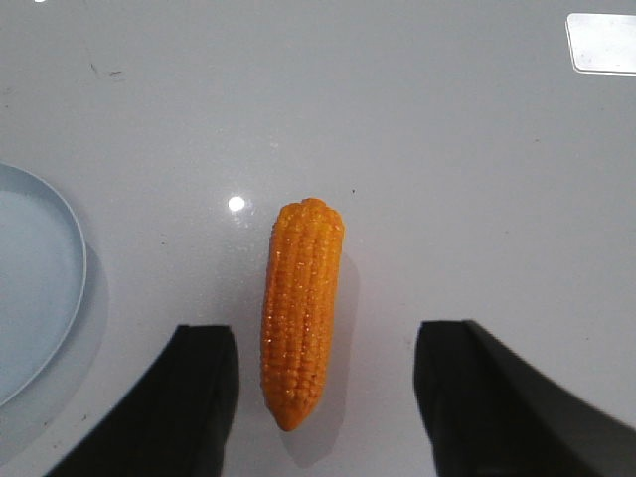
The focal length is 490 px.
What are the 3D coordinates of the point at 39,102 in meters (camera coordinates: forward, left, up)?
(0.412, 0.230, 0.104)

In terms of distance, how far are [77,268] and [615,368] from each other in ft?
1.148

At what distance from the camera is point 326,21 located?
44.2cm

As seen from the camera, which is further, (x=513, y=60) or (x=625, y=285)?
(x=513, y=60)

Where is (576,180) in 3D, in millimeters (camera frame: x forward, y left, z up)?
(354, -188, 33)

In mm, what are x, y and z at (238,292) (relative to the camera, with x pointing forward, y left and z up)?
(326, 51, -44)

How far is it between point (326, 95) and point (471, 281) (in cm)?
18.9

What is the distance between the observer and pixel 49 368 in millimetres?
309

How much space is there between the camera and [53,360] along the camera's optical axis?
311 mm

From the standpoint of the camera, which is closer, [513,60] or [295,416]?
[295,416]

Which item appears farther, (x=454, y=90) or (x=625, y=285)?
(x=454, y=90)

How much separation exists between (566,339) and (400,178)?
15.1 cm

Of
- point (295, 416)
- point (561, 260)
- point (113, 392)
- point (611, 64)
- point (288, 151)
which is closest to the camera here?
point (295, 416)

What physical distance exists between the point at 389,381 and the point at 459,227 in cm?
11.7

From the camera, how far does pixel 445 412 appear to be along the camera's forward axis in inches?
3.63

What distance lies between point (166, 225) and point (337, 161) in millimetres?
134

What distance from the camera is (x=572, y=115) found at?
15.00 inches

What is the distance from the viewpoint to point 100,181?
0.372 metres

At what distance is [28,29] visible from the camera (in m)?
0.455

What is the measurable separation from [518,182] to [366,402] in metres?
0.191

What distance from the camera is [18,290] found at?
1.095ft

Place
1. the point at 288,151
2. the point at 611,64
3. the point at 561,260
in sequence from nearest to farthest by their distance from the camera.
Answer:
the point at 561,260 → the point at 288,151 → the point at 611,64

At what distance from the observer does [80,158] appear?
15.08 inches
